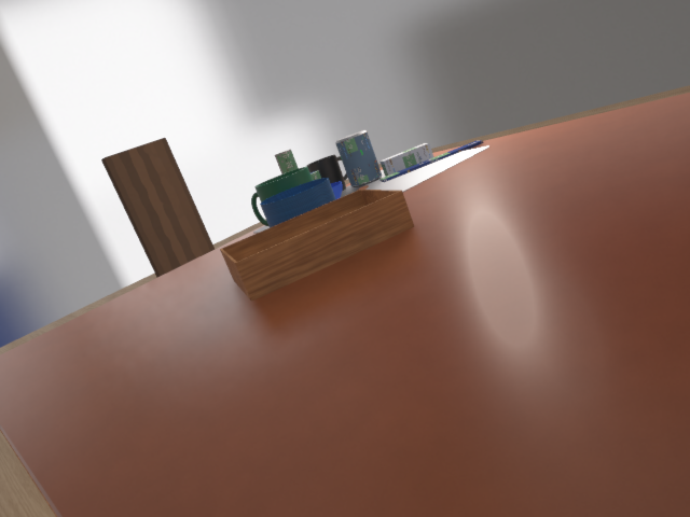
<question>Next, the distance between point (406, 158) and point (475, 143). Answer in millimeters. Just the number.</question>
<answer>150</answer>
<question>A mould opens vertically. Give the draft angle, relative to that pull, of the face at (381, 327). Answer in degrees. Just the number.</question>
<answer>90</answer>
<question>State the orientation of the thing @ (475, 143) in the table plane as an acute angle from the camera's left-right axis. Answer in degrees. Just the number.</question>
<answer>11</answer>
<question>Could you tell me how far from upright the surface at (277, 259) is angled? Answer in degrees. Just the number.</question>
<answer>0</answer>
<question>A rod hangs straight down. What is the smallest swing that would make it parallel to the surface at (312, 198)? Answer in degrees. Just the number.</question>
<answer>0</answer>
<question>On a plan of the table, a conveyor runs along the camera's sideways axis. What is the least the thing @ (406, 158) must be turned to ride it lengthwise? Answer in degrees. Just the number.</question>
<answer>13</answer>
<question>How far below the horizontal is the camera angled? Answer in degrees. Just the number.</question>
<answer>14</answer>
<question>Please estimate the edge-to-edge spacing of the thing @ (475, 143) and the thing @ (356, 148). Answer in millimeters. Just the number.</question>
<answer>32</answer>
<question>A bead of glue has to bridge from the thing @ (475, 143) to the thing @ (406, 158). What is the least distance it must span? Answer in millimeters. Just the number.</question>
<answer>23</answer>
